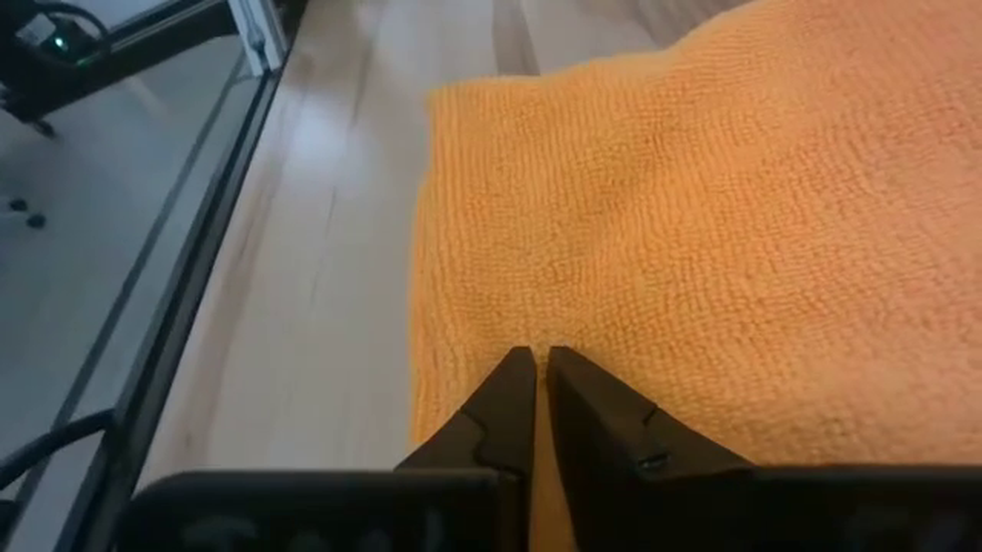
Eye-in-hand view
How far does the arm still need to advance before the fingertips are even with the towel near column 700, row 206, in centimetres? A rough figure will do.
1 centimetre

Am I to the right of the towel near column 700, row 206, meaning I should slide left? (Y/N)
N

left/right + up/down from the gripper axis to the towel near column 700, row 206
right by 35 mm, then up by 32 mm

